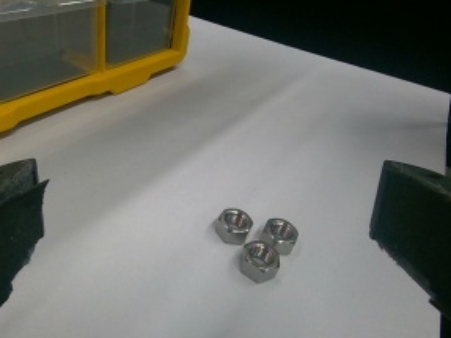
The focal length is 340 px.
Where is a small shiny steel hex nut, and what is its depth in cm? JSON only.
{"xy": [278, 233], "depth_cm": 21.7}
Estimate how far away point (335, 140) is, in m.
0.350
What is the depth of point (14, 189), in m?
0.081
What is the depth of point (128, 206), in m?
0.237
